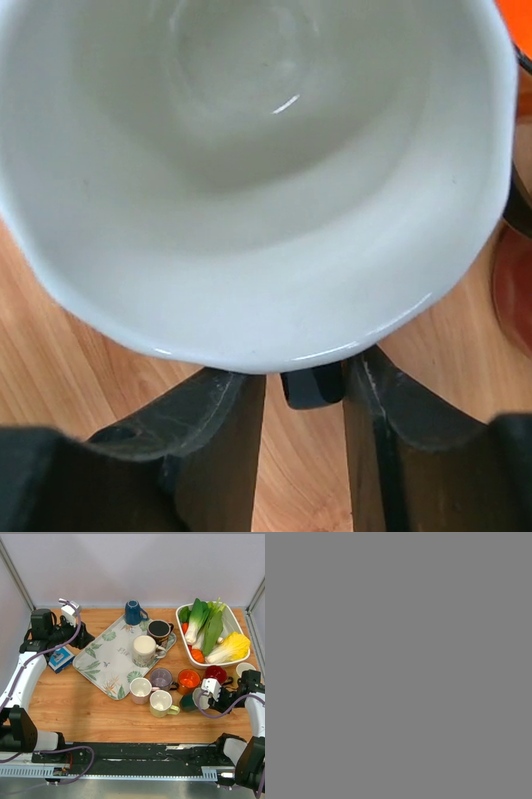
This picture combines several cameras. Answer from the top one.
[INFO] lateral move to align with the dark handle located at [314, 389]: 0.9 centimeters right
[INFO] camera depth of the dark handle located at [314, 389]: 12.8 centimeters
